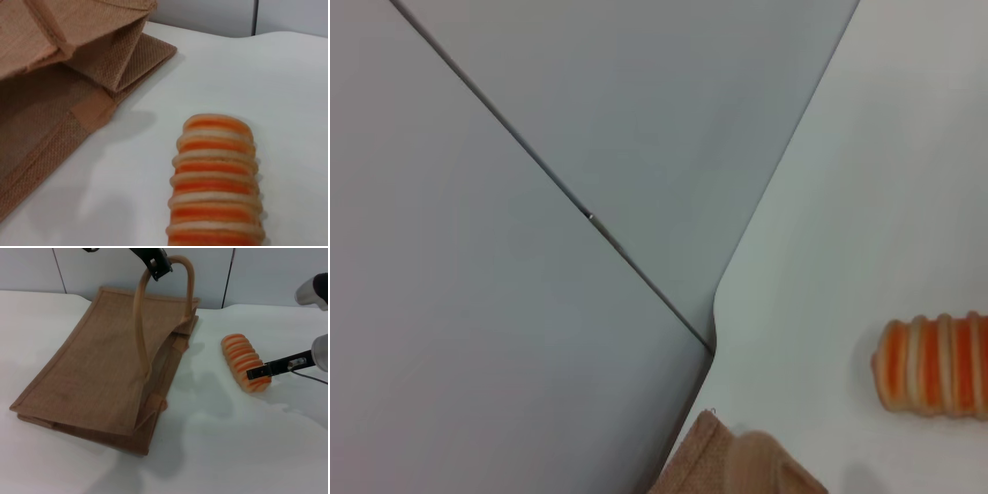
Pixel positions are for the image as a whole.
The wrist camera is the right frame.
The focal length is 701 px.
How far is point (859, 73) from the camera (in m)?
0.551
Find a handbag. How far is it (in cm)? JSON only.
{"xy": [695, 488], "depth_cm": 42.9}
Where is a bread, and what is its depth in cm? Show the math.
Pixel: (932, 367)
Edges: (929, 319), (929, 416)
Size in the image = 416 - 319 = 97 px
Actual size ≈ 5.1 cm
Distance = focal length * actual size / size in the image = 701 * 5.1 / 97 = 36.9 cm
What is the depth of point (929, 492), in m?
0.383
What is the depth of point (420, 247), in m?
0.328
